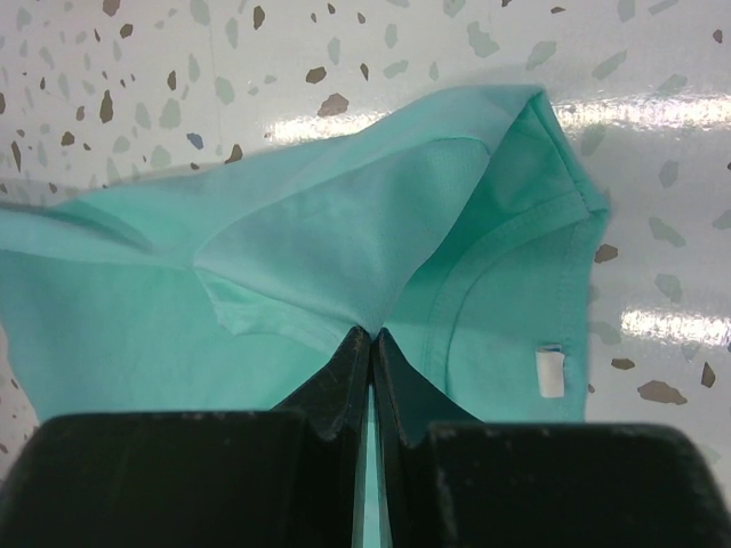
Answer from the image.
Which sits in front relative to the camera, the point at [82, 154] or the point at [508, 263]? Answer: The point at [508, 263].
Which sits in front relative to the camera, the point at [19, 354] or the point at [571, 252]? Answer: The point at [571, 252].
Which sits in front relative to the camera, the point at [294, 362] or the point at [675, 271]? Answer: The point at [675, 271].
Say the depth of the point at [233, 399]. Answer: About 35.8cm.
